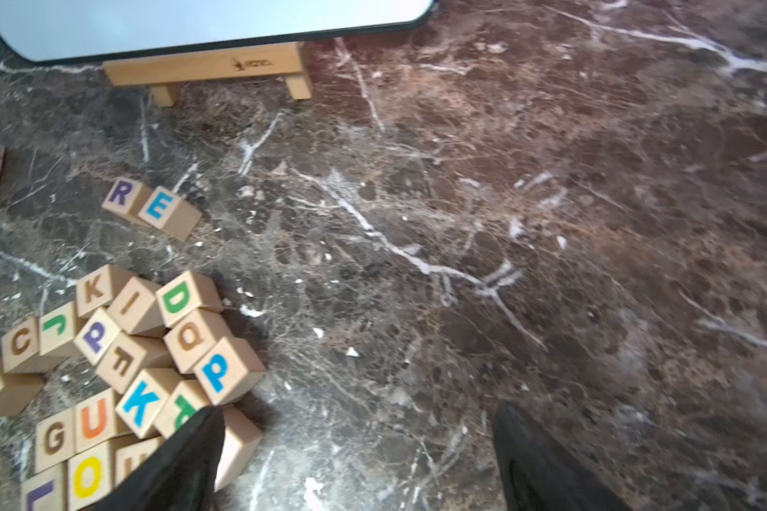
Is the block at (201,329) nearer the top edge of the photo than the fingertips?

Yes.

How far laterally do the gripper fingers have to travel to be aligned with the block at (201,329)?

Left 10.6 cm.

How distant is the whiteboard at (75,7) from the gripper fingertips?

38.4 cm.

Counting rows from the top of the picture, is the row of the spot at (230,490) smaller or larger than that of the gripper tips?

Larger.

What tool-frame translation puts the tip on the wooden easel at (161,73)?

Left 17.5 cm / up 9.0 cm / forward 24.9 cm.

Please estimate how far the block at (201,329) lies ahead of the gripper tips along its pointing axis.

10.3 cm.

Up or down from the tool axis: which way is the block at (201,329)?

Down.

